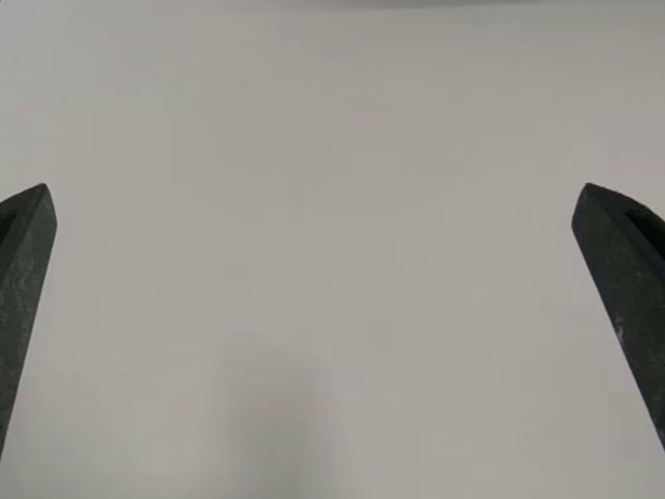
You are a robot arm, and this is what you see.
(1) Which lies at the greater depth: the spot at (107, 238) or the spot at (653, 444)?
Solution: spot at (107, 238)
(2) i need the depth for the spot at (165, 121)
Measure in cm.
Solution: 36.3
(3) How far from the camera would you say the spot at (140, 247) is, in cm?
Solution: 31.5
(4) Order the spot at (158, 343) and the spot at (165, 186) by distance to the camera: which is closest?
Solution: spot at (158, 343)
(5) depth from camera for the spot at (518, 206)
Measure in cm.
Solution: 31.7
